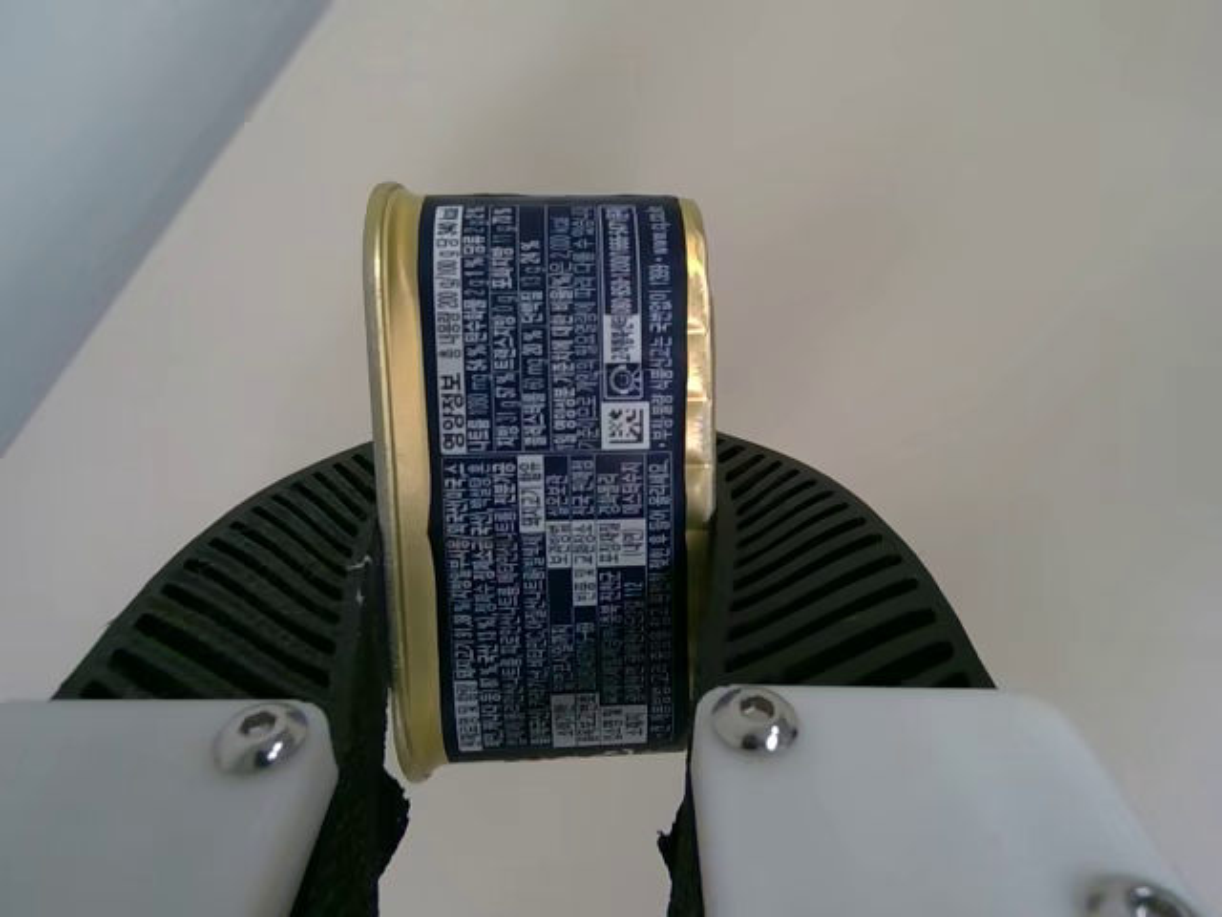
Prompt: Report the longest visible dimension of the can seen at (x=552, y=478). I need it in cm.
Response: 8.1

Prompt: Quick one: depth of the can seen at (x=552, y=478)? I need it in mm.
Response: 104

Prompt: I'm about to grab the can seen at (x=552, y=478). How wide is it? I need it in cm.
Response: 4.7

